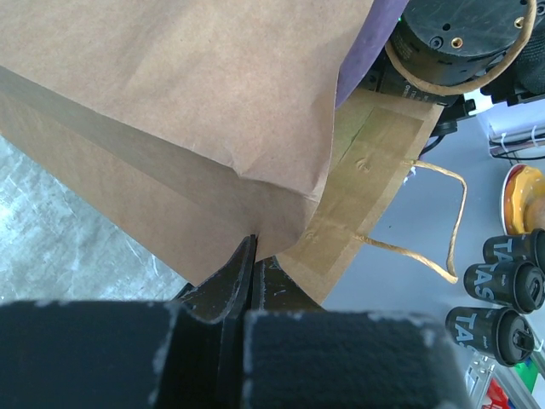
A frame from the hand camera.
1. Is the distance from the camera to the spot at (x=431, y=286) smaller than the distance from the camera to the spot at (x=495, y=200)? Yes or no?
Yes
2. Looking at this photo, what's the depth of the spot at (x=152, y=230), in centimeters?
18.5 centimetres
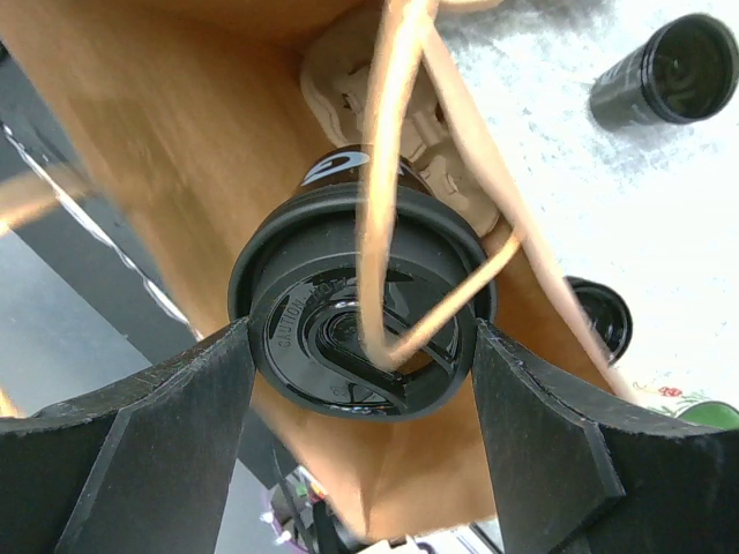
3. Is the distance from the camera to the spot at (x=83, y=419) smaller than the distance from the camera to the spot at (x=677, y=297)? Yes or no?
Yes
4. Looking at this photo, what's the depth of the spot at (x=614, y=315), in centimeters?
45.2 centimetres
